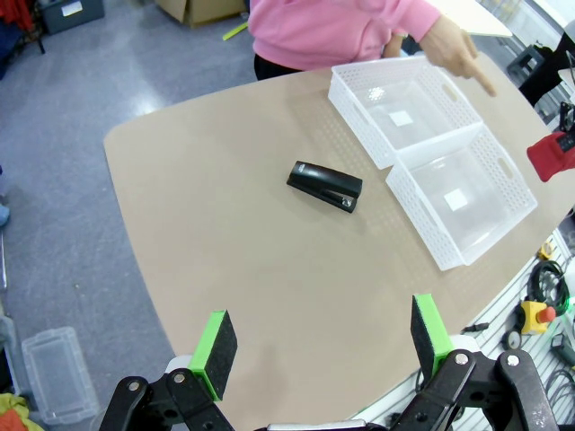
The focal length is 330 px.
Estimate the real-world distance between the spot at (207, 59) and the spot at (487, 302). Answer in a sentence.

The spot at (487, 302) lies at a distance from the spot at (207, 59) of about 2.03 metres.

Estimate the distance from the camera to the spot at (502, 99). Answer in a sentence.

In this image, the depth of the spot at (502, 99) is roughly 0.80 metres.

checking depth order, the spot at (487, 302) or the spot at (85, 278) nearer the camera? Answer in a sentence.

Between the spot at (487, 302) and the spot at (85, 278), the one that comes first in depth is the spot at (487, 302).

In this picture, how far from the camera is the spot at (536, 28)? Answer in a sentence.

As far as I can tell, the spot at (536, 28) is 2.56 metres from the camera.

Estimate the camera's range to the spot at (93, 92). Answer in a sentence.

From where the picture was taken, the spot at (93, 92) is about 1.67 metres away.

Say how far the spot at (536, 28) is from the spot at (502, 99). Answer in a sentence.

The spot at (536, 28) and the spot at (502, 99) are 3.49 metres apart.

